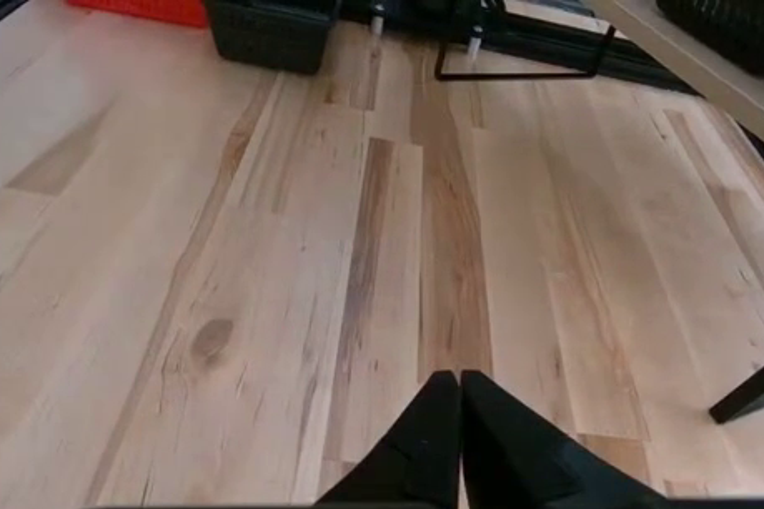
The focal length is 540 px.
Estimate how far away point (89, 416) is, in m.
0.244
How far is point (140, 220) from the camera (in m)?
0.329
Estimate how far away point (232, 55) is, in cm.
47.2
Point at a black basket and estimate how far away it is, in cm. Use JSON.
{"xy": [270, 34], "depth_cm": 45.4}
